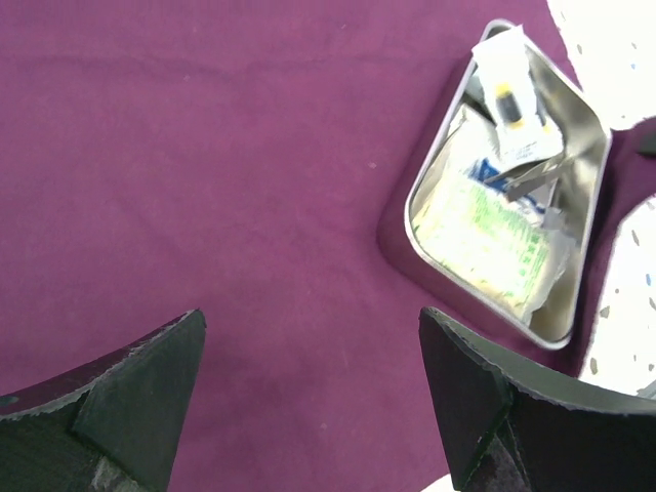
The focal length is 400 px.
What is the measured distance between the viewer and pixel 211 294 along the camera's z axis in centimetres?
22.2

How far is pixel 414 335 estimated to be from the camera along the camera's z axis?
27.3 cm

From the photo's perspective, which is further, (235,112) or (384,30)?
(384,30)

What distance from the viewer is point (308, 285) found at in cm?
24.8

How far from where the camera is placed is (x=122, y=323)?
7.88 inches

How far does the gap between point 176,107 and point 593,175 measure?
34.2 cm

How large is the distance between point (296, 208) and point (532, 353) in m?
0.216

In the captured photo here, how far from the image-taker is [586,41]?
0.473 m

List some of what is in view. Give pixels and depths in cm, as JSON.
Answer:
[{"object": "single steel tray", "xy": [586, 154], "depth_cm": 36.6}]

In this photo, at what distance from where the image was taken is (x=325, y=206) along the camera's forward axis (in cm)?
26.6

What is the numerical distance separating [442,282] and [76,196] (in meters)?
0.216

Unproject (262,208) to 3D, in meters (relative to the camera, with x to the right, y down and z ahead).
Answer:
(-0.044, -0.025, 0.246)

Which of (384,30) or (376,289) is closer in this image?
(376,289)

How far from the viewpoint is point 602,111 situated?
1.487ft

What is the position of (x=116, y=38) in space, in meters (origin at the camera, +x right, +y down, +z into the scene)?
(-0.128, -0.123, 0.231)

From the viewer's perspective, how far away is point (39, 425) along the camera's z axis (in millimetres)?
64

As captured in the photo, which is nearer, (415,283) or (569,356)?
(415,283)

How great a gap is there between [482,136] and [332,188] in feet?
0.483
